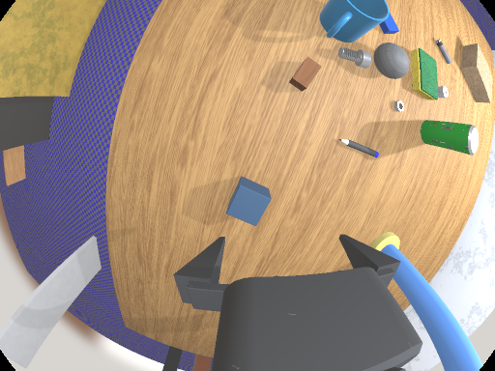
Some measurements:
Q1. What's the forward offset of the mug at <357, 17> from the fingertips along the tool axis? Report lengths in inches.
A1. It's 2.9 in.

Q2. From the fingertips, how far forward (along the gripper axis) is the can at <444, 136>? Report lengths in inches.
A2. The can at <444, 136> is 3.3 in ahead.

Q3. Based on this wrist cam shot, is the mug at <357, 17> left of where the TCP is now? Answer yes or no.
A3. no

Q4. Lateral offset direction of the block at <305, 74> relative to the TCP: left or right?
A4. Should be right.

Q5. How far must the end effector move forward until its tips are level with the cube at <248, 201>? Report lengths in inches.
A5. Approx. 4.2 in.

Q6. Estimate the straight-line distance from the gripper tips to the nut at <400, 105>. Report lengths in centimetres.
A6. Something like 33.9 cm.

